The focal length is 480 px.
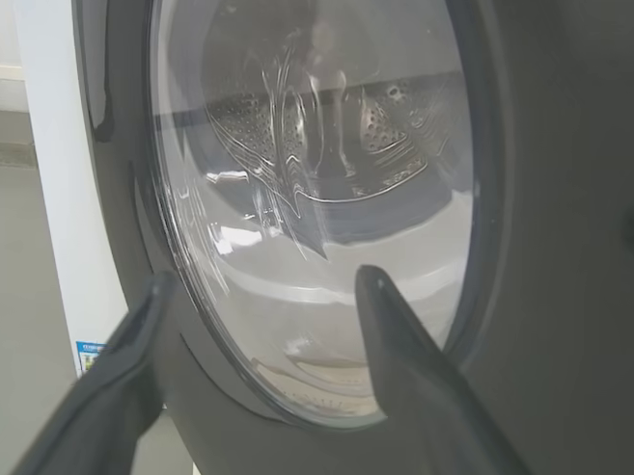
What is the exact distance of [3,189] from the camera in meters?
1.04

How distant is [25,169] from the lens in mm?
1132

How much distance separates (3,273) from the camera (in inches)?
31.82

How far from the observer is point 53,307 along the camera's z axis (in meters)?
0.76

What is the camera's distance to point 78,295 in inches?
20.08

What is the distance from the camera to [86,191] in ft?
1.45
